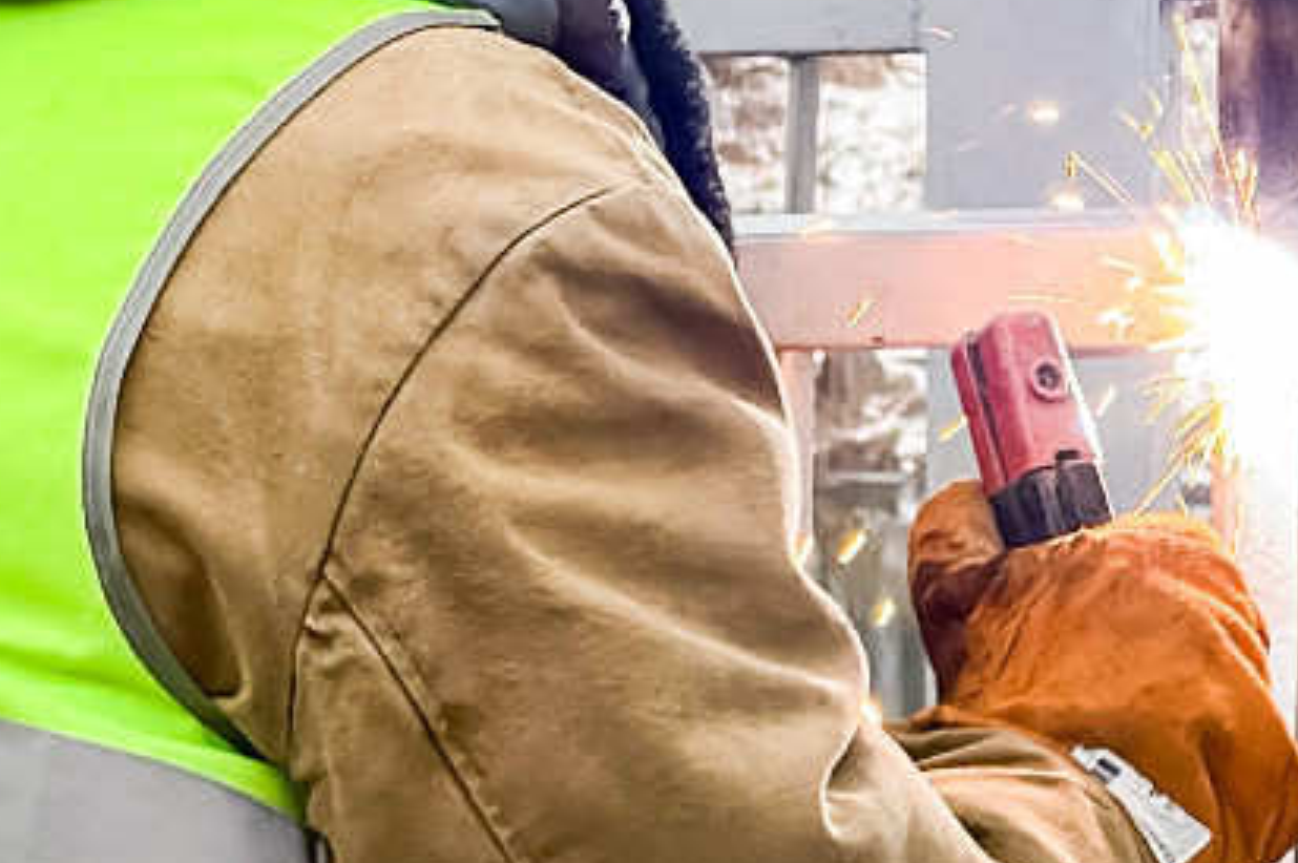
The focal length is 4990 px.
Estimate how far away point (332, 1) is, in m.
1.93
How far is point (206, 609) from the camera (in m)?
1.91
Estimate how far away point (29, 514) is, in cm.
189.3
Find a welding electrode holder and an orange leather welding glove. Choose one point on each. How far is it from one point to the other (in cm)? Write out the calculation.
Welding electrode holder: at (1028, 429), depth: about 247.9 cm
Orange leather welding glove: at (1123, 672), depth: about 231.8 cm
Difference in the image plane: about 11.1 cm
Depth difference = 247.9 - 231.8 = 16.1 cm
Straight-line distance = sqrt(difference in the image plane^2 + depth difference^2) = sqrt(11.1^2 + 16.1^2) = 19.6 cm
